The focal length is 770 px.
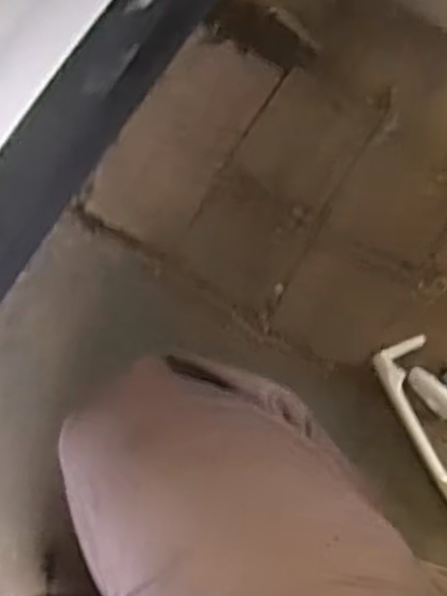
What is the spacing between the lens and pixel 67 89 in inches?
19.84

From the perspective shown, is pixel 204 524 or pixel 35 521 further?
pixel 35 521

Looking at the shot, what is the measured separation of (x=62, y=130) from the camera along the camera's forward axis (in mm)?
511

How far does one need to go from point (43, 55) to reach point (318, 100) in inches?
16.96

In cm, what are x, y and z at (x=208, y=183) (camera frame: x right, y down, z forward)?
(-1.2, -11.4, 85.0)

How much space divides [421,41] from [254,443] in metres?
0.521

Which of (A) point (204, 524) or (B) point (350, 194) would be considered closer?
(A) point (204, 524)

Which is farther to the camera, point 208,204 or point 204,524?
point 208,204

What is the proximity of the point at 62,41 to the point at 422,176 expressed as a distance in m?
0.438

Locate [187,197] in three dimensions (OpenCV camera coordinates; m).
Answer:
(-0.034, -0.100, 0.848)

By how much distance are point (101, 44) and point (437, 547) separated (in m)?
0.518

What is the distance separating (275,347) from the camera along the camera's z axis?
79.3cm

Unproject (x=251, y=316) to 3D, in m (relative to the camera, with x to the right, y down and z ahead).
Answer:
(0.030, 0.021, 0.802)

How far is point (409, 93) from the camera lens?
83.9 centimetres

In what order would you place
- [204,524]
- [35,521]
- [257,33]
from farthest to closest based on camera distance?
[257,33], [35,521], [204,524]

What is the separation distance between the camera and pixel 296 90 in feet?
2.818

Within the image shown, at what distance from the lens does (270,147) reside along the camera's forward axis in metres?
0.847

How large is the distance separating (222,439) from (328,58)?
499mm

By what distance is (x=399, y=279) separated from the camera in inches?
30.88

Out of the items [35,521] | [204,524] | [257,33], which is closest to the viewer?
[204,524]

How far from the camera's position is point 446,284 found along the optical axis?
774 millimetres

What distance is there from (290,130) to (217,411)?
15.86 inches

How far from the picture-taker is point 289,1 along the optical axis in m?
0.885
